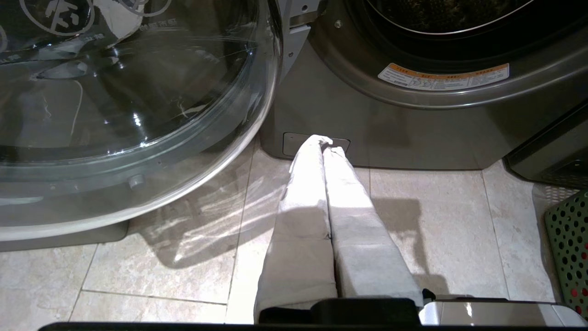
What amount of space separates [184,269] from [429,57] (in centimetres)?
68.1

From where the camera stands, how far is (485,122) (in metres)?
0.638

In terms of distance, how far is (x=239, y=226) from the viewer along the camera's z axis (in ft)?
2.454

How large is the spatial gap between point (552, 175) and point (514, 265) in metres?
0.271

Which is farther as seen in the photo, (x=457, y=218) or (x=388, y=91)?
(x=457, y=218)

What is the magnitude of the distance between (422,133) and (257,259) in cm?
47.8

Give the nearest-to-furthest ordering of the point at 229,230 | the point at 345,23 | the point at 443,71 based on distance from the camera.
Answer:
1. the point at 345,23
2. the point at 443,71
3. the point at 229,230

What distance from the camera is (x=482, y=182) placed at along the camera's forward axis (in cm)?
84.4

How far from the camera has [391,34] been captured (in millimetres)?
516

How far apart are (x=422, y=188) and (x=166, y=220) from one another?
0.681m

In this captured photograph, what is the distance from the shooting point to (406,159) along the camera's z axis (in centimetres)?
78.2

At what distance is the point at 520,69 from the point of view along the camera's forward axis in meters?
0.540

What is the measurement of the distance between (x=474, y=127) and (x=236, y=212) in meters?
0.589

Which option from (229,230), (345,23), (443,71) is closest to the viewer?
(345,23)

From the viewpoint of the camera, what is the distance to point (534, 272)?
0.733m

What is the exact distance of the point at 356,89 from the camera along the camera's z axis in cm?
55.6

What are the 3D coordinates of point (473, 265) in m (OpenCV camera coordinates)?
(0.447, 0.245, 0.735)

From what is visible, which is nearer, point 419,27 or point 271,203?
point 419,27

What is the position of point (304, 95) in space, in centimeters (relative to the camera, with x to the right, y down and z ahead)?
(2.1, -14.0, 59.0)

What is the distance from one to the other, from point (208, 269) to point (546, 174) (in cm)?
91.5

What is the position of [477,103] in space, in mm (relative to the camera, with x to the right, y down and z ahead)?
(356, -124, 577)

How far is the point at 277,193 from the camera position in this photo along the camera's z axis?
2.600 feet

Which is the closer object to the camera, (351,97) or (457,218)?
(351,97)
